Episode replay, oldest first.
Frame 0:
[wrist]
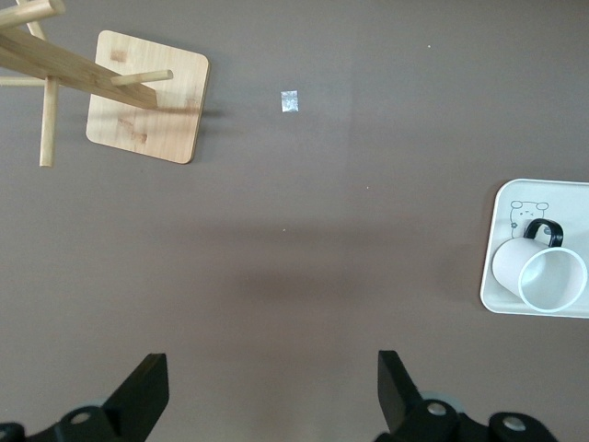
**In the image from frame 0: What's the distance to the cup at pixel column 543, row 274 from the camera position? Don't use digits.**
Twenty-two inches

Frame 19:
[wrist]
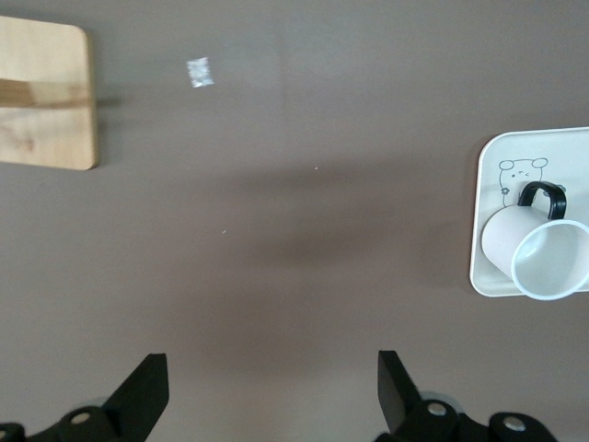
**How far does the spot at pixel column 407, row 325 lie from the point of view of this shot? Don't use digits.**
Twenty inches

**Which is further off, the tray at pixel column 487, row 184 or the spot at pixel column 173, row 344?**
The spot at pixel column 173, row 344

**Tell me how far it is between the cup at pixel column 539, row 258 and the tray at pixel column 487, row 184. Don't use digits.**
Five inches

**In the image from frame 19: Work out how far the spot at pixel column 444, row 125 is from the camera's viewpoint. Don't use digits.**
Seventeen inches

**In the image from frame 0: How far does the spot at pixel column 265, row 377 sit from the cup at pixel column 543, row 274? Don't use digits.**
Nineteen inches

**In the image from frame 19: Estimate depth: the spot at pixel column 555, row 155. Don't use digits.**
Seventeen inches

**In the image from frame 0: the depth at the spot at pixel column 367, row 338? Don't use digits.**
Twenty-four inches

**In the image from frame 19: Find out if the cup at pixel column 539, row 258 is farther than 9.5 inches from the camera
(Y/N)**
Y

